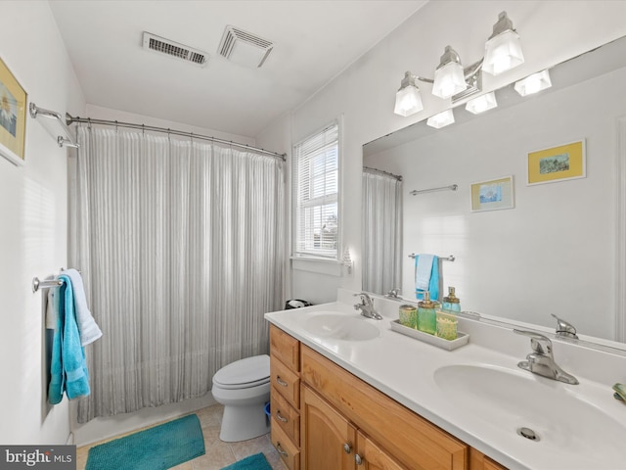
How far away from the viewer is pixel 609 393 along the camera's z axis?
771 mm

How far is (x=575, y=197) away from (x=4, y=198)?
5.97 ft

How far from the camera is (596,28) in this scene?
0.87m

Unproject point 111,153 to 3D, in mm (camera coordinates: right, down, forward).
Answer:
(-1319, -533, 1837)

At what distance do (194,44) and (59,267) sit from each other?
1449mm

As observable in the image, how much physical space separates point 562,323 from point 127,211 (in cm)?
231

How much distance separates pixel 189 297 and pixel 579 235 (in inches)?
85.8

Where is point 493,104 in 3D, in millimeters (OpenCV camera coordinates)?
(713, -516, 1111)

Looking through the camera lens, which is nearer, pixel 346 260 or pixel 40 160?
pixel 40 160

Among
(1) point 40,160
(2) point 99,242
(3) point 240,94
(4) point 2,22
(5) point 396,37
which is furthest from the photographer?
(3) point 240,94

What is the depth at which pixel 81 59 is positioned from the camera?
1.75 metres

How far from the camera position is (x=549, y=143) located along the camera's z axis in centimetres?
96

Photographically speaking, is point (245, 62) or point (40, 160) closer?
point (40, 160)

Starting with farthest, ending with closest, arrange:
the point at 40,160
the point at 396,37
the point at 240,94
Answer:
the point at 240,94
the point at 396,37
the point at 40,160

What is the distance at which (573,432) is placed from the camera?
2.35ft

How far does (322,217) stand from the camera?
6.90 feet

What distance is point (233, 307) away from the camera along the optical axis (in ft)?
7.38

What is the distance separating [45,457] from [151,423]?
39.6 inches

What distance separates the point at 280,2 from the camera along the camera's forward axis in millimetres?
1348

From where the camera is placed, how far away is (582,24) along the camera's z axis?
89 cm

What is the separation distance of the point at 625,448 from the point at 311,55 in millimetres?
2045

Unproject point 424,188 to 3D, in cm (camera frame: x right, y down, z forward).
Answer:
(55, -23, 139)
